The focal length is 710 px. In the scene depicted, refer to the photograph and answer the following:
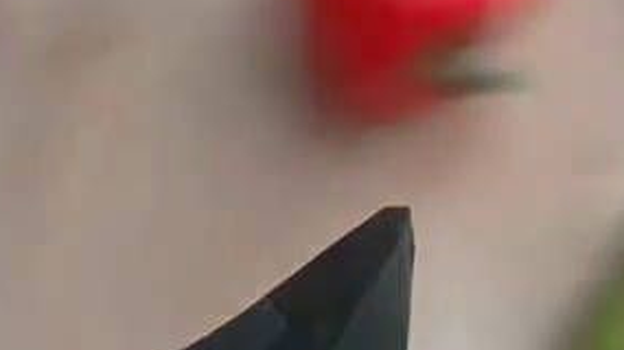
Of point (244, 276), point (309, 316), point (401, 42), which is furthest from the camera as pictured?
point (244, 276)

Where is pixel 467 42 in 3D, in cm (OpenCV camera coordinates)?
(4.6, -3.9, 20.5)

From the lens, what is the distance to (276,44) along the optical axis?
0.27 meters

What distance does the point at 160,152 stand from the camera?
0.25 m

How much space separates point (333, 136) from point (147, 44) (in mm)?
78

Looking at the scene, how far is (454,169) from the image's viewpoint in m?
0.24

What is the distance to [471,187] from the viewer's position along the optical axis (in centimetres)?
23.4

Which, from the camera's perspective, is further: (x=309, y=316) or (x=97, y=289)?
(x=97, y=289)

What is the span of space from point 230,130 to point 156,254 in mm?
48

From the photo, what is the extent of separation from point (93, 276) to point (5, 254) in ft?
0.09

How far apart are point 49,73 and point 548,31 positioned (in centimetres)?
18.2

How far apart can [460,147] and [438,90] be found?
2.5 cm

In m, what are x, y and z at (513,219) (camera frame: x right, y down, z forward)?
(0.066, 0.015, 0.227)

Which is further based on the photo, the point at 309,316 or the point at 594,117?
the point at 594,117

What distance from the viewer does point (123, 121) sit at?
10.09 inches

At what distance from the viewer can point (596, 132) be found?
24.1 cm

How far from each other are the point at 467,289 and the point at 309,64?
10.2 cm

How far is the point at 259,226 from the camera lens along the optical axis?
23.2cm

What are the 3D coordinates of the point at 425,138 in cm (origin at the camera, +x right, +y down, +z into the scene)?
(4.0, -1.3, 24.5)

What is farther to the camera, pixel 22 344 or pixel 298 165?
pixel 298 165

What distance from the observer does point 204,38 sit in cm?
27.4

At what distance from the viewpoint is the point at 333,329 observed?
0.227ft

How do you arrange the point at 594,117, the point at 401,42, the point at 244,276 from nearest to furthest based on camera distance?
the point at 401,42 → the point at 244,276 → the point at 594,117
